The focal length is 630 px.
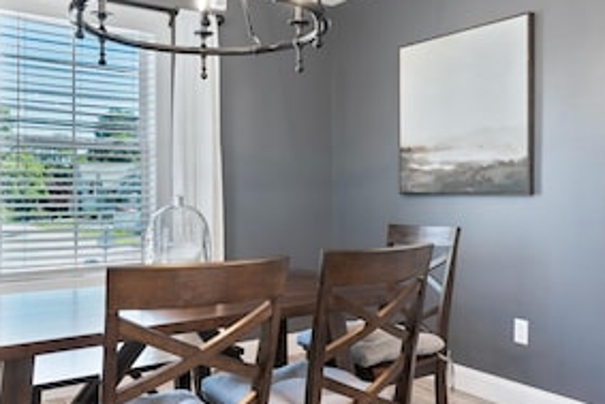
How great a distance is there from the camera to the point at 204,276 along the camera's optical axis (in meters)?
1.34

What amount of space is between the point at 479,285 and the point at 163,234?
1.84 meters

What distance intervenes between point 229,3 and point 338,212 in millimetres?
1619

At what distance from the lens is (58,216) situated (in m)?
3.44

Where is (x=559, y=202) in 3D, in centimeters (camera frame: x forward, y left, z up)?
(315, -126, 0)

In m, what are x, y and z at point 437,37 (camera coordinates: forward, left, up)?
(3.76, -0.80, 0.98)

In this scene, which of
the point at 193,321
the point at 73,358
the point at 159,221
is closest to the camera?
the point at 193,321

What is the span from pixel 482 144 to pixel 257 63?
157cm

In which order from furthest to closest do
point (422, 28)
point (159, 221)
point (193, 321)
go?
point (422, 28), point (159, 221), point (193, 321)

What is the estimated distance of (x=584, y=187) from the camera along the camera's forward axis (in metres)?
3.04

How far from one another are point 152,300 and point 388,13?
3268 mm

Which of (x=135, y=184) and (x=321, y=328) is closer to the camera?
(x=321, y=328)

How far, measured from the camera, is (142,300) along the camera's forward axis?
1300mm

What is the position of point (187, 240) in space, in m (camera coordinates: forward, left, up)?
(2.86, 0.52, -0.17)

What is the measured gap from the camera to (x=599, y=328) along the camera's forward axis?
9.77 ft

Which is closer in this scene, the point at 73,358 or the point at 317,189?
the point at 73,358

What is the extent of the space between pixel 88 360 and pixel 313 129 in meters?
2.44

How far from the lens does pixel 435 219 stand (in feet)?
12.5

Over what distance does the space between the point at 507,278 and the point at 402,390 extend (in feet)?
5.76

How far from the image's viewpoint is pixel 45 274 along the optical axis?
3.38 meters

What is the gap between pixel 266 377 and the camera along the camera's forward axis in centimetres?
149

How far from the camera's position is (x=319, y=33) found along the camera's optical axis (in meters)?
2.18
